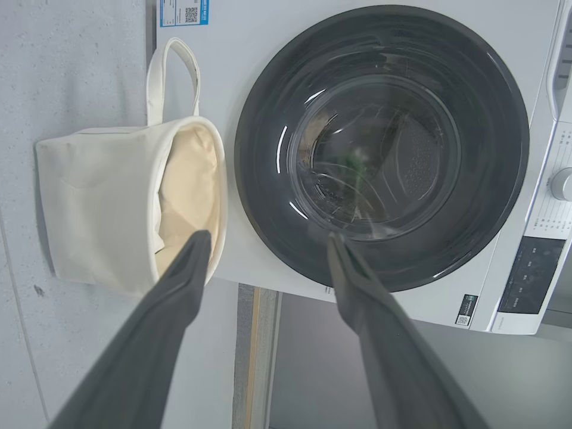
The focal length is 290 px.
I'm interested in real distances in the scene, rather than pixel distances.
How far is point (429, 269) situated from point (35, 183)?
65.7cm

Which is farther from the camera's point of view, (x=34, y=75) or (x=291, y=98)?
(x=291, y=98)

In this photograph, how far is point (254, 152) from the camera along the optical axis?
21.65 inches

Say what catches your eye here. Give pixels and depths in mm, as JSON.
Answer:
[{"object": "door", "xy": [381, 149], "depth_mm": 561}]

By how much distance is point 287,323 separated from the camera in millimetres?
1843

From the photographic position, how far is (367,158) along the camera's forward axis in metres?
0.574

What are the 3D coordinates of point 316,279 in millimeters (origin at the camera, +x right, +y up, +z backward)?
(59, -127, -577)

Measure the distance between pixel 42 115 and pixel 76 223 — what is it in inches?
6.72

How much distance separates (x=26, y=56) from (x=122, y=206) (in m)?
0.251

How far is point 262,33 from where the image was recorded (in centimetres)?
52.6

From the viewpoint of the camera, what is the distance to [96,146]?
394 millimetres

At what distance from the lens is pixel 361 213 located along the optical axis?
1.897 ft

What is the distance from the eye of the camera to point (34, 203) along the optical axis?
41.9 cm

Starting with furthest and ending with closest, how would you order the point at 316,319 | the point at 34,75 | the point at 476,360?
the point at 316,319 > the point at 476,360 > the point at 34,75

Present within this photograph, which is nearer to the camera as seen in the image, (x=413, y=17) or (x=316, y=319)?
(x=413, y=17)

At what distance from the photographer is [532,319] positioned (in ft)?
1.836

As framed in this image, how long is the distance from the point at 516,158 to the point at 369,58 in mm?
290

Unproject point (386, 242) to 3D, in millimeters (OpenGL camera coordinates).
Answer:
(194, -54, -569)
